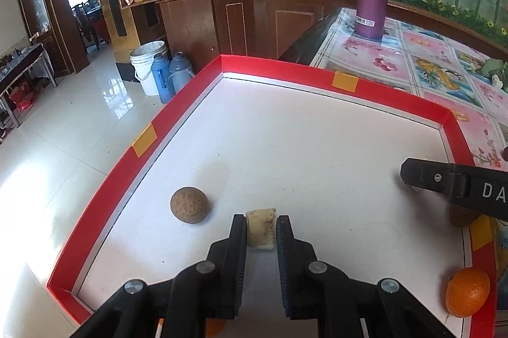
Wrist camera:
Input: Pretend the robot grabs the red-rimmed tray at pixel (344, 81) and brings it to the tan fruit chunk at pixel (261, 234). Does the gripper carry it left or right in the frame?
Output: Left.
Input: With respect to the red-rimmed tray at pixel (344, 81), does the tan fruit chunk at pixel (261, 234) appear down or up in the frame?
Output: Down.
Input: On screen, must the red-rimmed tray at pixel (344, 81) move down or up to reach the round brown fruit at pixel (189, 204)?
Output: Down.
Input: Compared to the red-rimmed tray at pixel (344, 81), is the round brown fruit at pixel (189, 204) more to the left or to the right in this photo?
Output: Left.
